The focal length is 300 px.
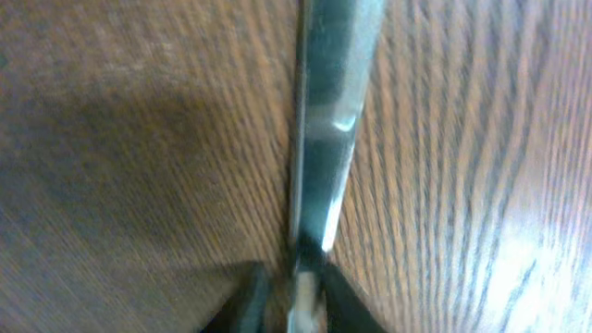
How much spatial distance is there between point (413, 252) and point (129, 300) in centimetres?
9.5

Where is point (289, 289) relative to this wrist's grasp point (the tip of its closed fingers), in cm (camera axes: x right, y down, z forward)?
(-0.1, 0.6, 0.4)

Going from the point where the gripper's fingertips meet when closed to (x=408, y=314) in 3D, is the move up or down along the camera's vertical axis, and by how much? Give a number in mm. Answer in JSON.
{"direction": "down", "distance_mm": 17}

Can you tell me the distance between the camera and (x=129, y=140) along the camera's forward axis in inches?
3.03

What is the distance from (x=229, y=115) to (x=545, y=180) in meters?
0.088

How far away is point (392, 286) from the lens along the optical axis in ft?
0.324

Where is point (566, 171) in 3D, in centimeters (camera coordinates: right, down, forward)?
(7.5, 0.2, 8.1)

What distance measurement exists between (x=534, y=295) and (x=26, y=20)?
0.163 m

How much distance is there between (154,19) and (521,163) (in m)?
0.098

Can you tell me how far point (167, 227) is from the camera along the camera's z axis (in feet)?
0.290

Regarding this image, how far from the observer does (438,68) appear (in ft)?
0.229

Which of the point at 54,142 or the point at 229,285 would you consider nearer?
the point at 54,142

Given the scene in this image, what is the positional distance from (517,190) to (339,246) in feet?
0.173

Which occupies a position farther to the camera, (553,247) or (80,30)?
(553,247)

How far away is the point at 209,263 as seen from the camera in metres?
0.094

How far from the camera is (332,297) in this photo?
0.236ft

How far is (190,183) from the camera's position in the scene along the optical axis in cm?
8.2

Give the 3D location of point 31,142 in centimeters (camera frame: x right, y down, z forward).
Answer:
(-6.8, -0.6, 7.7)

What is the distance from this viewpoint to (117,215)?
0.087 m

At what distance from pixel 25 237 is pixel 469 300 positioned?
5.65 inches

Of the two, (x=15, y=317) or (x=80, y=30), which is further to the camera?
(x=15, y=317)

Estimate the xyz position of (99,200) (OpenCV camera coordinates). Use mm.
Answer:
(-55, 10, 84)

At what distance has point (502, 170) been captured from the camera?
3.19 inches

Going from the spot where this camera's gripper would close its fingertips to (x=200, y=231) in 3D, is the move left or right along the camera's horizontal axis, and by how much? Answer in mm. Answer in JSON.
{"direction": "left", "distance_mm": 27}

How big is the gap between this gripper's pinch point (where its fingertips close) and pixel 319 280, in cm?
0.9
